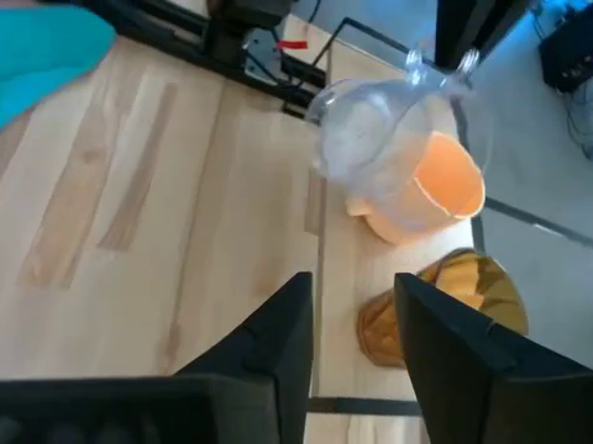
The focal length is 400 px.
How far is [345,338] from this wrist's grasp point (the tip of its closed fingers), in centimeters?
24.9

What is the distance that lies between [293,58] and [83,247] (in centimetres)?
40.5

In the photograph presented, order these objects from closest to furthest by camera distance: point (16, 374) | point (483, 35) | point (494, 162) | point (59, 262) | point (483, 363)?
point (483, 363) → point (483, 35) → point (16, 374) → point (59, 262) → point (494, 162)

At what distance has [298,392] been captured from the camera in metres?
0.076

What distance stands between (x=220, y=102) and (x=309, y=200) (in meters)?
0.182

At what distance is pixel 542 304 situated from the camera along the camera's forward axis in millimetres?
2103

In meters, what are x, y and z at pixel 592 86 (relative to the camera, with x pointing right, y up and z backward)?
(2.578, 1.181, -3.275)

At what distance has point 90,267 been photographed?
417 millimetres

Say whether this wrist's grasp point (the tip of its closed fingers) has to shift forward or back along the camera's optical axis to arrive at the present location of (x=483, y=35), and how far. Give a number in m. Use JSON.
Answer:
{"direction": "forward", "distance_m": 0.078}

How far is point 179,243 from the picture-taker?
46.5 cm

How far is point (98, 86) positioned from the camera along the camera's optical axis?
0.492 m

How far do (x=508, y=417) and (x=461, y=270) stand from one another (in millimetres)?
236

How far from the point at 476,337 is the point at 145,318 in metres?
0.405

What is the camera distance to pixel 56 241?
41.3 cm

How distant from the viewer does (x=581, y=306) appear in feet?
7.351

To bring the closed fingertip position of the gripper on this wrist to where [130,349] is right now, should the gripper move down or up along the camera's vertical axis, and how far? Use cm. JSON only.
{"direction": "down", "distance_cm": 10.7}

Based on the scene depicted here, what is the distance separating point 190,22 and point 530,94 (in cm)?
321.4

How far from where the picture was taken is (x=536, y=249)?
89.40 inches

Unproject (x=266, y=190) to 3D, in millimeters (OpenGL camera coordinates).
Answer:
(-39, 42, -540)

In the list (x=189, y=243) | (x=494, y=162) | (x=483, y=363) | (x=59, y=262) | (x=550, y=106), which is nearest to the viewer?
(x=483, y=363)

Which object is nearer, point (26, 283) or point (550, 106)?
point (26, 283)

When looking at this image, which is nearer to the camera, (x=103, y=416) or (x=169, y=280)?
(x=103, y=416)

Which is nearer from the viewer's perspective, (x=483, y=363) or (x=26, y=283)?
(x=483, y=363)

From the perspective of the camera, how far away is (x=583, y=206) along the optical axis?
269.9 centimetres

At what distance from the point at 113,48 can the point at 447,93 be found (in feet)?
1.536

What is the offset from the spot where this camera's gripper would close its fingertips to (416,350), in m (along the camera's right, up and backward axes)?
(0.009, -0.011, 0.019)

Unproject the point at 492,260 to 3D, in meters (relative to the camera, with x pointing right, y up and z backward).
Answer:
(0.145, -0.029, -0.286)
